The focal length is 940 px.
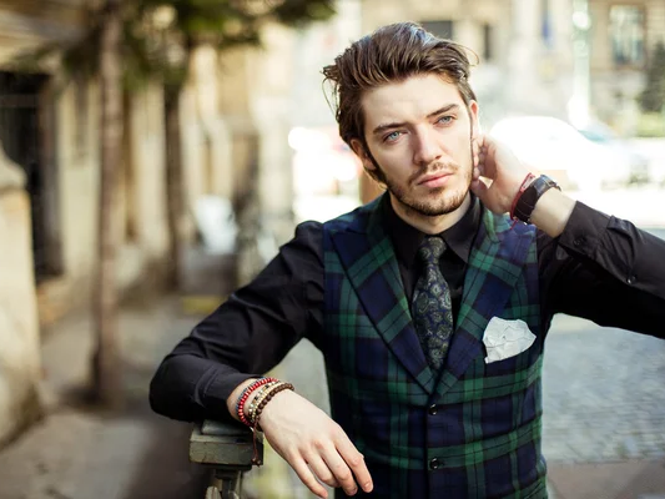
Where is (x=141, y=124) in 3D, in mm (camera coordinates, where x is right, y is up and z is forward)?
(-2508, 1647, 12288)

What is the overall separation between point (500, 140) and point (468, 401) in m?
0.62

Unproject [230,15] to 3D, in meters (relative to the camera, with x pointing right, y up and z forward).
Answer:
(-0.89, 2.04, 8.15)

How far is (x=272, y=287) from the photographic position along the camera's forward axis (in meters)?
2.21

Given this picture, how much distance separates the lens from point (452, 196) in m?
2.09

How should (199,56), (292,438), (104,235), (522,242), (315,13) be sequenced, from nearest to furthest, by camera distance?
(292,438)
(522,242)
(104,235)
(315,13)
(199,56)

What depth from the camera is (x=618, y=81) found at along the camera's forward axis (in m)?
34.1

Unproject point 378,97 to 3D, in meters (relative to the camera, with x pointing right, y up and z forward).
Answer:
(0.10, 0.34, 2.10)

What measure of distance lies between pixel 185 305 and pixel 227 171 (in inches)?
371

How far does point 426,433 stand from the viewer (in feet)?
6.72

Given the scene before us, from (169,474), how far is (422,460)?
3.54 metres

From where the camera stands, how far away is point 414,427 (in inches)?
81.4

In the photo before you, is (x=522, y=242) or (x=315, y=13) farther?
(x=315, y=13)

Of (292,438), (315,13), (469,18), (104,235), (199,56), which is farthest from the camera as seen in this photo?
(469,18)

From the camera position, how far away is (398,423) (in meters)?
2.08

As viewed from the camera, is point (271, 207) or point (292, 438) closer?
point (292, 438)

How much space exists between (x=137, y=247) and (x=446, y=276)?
10018mm

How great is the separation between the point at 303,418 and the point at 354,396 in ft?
1.07

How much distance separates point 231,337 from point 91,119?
8.06 meters

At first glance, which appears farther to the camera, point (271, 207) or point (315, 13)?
point (271, 207)

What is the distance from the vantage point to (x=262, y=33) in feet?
31.9

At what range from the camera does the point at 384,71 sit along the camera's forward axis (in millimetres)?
2075

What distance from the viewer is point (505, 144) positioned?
7.19 feet
